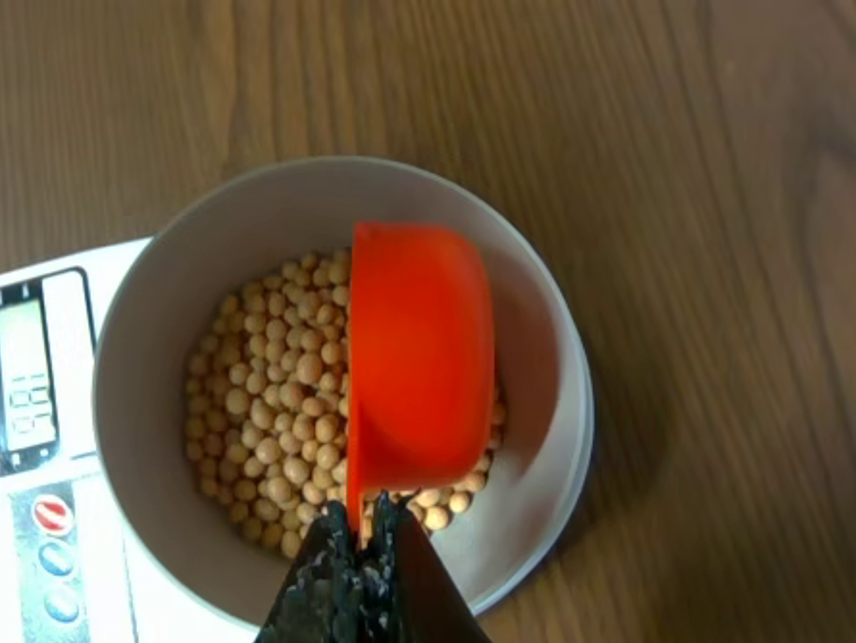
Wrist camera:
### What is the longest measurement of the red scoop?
~5.7 cm

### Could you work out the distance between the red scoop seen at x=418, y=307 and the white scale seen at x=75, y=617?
~15.7 cm

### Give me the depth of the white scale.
~19.8 cm

